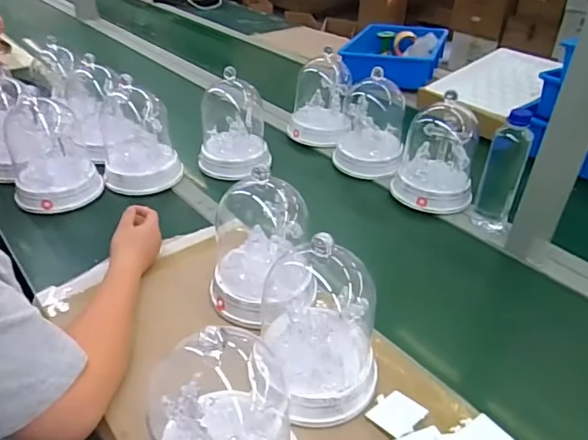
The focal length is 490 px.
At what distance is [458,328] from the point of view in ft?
3.40

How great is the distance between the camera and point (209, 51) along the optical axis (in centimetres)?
234.0

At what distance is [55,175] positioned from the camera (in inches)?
35.96

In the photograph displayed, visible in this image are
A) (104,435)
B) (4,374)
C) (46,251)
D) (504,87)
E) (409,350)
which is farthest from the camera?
(504,87)

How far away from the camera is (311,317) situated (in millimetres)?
532

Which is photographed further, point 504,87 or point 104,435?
point 504,87

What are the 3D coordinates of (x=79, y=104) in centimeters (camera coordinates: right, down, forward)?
(-45.6, -24.5, 103.3)

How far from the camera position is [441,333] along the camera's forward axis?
3.452 feet

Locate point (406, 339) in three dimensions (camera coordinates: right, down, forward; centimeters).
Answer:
(25.6, 27.2, 111.1)

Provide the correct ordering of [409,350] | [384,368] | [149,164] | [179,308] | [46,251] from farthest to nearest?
[409,350]
[149,164]
[46,251]
[179,308]
[384,368]

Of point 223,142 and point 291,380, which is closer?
point 291,380

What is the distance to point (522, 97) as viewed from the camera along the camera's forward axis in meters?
1.28

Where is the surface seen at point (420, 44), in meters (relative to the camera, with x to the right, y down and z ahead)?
(0.400, -0.555, 1.540)

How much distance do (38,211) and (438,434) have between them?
759 mm

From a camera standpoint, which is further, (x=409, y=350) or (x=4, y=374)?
(x=409, y=350)

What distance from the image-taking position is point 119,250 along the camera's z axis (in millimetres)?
700

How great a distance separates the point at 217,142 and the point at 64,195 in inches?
12.52

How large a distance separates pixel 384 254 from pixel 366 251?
0.164 feet

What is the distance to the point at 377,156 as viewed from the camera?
103.4 centimetres

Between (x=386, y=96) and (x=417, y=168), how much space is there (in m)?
0.17

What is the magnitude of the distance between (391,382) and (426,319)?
480 mm

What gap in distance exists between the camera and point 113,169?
3.198ft

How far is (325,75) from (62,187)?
620 mm
